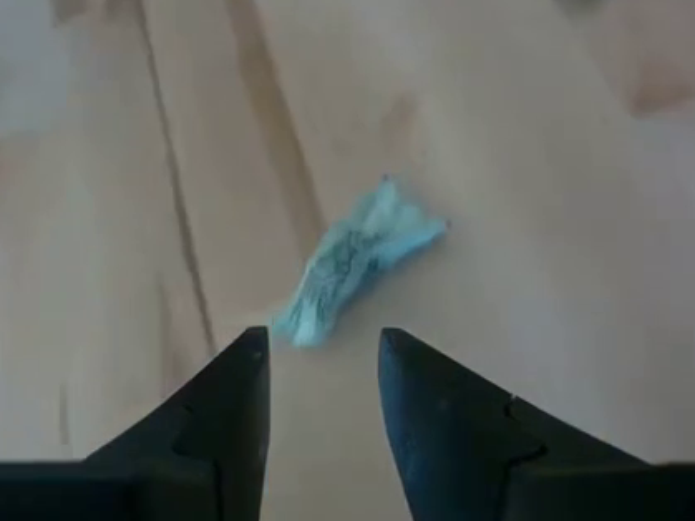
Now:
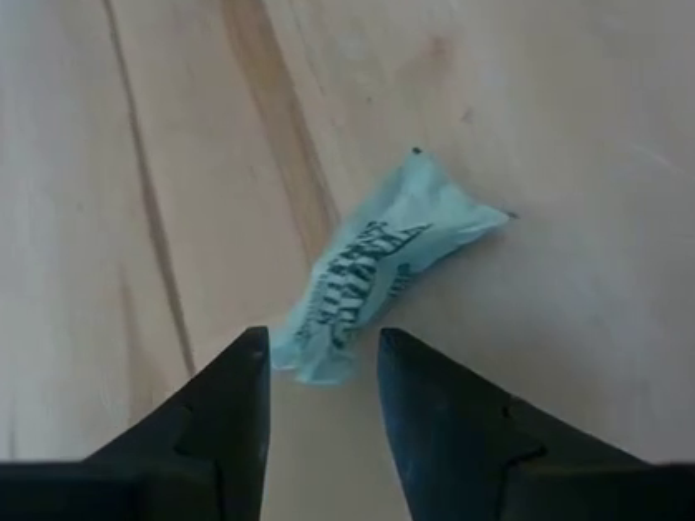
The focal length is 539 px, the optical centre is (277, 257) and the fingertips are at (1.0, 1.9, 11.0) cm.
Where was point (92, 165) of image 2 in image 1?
[136, 191]
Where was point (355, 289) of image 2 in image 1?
[336, 278]
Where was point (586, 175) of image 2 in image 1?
[506, 199]
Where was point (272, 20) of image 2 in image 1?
[282, 84]
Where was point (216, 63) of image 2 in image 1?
[238, 115]
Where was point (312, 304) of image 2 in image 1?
[304, 289]
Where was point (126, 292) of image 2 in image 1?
[161, 288]
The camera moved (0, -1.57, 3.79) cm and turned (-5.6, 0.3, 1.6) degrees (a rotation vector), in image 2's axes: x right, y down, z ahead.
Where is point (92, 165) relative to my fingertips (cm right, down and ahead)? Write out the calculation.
In image 1: (136, 191)
Lens distortion: small
Without the rotation = (136, 191) rotated by (5.6, -0.3, -1.6) degrees = (128, 141)
Parallax in x = 128 - 92 = 36 px
Pixels from centre = 128 - 277 = -149 px
Depth = (focal length * move right - pixels from centre * move ahead) / parallax = (539 * 0 - (-149) * 3.79) / 36 = (0 - (-564.71)) / 36 = 564.71 / 36 = 15.7 cm
Right of the camera = (x - centre x) * depth / focal length = (92 - 277) * 15.7 / 539 = -5.4 cm
Down from the camera = (y - centre y) * depth / focal length = (165 - 257) * 15.7 / 539 = -2.7 cm
From the fingertips = (right, down, depth) - fingertips = (-5.4, -2.7, 15.7) - (1.0, 1.9, 11.0) = (-6.4, -4.6, 4.7) cm
Between the fingers? no
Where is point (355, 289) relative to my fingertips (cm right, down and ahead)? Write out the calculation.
In image 1: (336, 278)
Lens distortion: small
Without the rotation = (336, 278) rotated by (5.6, -0.3, -1.6) degrees = (333, 224)
Parallax in y = 224 - 289 = -65 px
Pixels from centre = 224 - 257 = -33 px
Depth = (focal length * move down - pixels from centre * move ahead) / parallax = (539 * (-1.57) - (-33) * 3.79) / (-65) = (-846.23 - (-125.07)) / (-65) = -721.16 / (-65) = 11.1 cm
Right of the camera = (x - centre x) * depth / focal length = (355 - 277) * 11.1 / 539 = 1.6 cm
Down from the camera = (y - centre y) * depth / focal length = (289 - 257) * 11.1 / 539 = 0.7 cm
From the fingertips = (right, down, depth) - fingertips = (1.6, 0.7, 11.1) - (1.0, 1.9, 11.0) = (0.6, -1.2, 0.1) cm
Between the fingers? maybe
